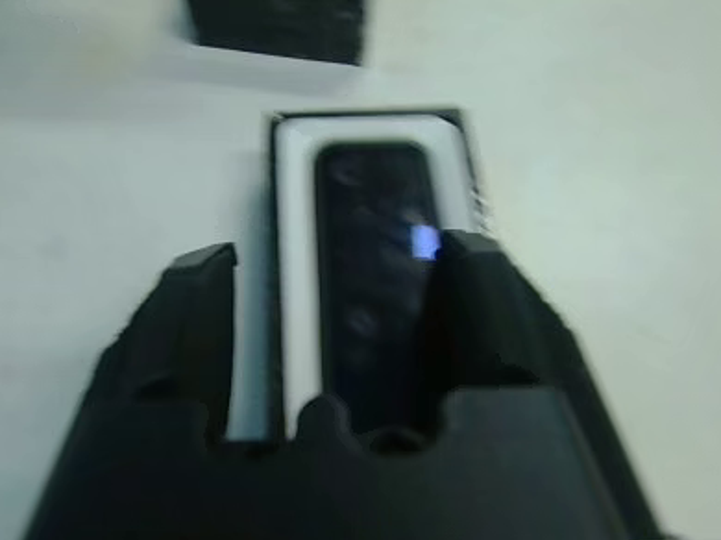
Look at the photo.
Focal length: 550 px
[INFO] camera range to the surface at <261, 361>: 0.130 metres.
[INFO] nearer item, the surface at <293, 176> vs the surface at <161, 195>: The surface at <293, 176>.
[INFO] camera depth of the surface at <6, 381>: 0.125 metres.
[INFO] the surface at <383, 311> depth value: 0.113 metres.
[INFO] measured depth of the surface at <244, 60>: 0.170 metres.
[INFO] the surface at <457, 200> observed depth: 0.126 metres.
